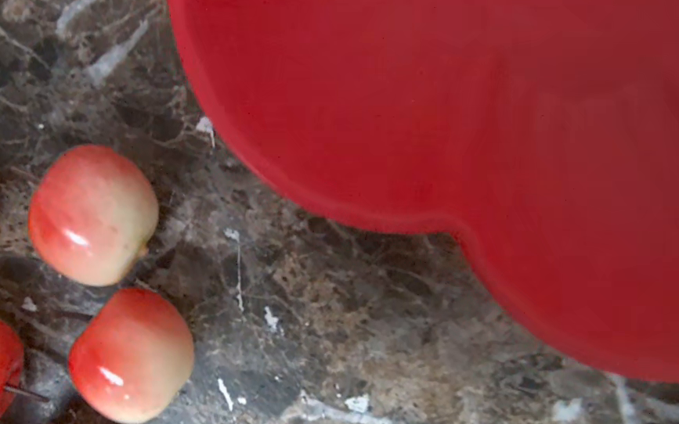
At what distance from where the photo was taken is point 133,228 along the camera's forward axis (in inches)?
5.10

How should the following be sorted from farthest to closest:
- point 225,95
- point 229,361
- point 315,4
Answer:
point 229,361
point 315,4
point 225,95

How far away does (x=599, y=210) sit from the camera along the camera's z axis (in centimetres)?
14.5

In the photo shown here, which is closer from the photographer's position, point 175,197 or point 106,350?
point 106,350

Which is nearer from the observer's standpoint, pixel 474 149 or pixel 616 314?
pixel 616 314

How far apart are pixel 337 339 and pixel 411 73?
2.87 inches

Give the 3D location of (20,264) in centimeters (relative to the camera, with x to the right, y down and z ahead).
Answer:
(-10.2, 1.5, 15.1)

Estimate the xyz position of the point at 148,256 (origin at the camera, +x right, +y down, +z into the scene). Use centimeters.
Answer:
(-6.0, 1.3, 15.7)

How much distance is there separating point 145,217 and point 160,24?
0.192ft

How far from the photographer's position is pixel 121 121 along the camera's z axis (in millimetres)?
156

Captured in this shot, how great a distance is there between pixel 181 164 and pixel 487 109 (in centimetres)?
8.6

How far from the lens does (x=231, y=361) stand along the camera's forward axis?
0.161 meters

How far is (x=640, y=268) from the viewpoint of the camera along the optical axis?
0.135m

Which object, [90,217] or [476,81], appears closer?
[90,217]

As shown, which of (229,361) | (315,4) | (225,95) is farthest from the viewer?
(229,361)

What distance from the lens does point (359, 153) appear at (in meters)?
0.125

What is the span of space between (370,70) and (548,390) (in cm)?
10.5

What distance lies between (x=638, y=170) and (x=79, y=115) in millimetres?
152

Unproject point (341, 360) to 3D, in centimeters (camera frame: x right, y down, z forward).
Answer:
(0.0, 4.4, 16.6)

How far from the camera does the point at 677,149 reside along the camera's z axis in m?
0.161

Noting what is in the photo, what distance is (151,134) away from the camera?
0.158 meters

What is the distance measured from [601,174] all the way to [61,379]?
0.537 ft

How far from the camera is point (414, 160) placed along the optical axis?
0.431 feet
